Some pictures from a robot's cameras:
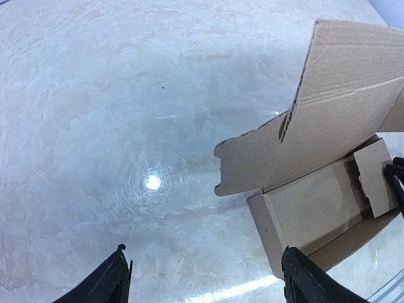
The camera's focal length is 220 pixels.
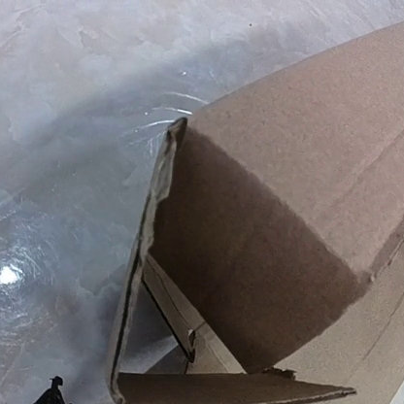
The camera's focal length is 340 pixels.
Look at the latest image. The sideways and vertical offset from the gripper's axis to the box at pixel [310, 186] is 27 mm to the right and 69 mm up.
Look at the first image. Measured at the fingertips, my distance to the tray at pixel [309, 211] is 184 mm.
